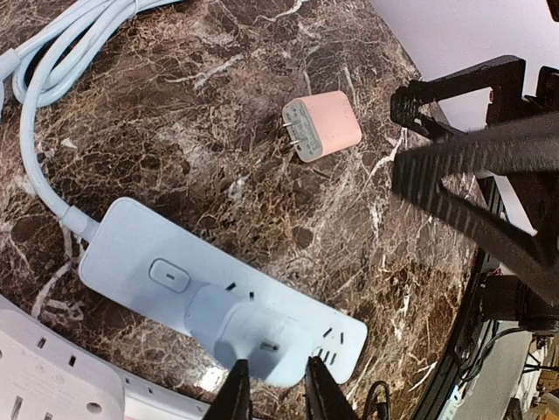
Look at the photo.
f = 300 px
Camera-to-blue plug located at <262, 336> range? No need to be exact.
Around 10cm.
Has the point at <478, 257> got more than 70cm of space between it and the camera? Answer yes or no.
No.
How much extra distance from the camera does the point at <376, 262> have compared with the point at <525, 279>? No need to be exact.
Around 16cm, I think.
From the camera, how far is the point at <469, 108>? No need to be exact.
It's about 37cm away.
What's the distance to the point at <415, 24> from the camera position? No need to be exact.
The camera is 34cm from the point at <415, 24>.
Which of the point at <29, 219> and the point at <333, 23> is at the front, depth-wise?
The point at <29, 219> is nearer the lens.
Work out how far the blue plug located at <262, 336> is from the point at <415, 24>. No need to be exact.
It's about 44cm.
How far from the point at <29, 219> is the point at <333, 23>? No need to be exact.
Looks like 29cm.
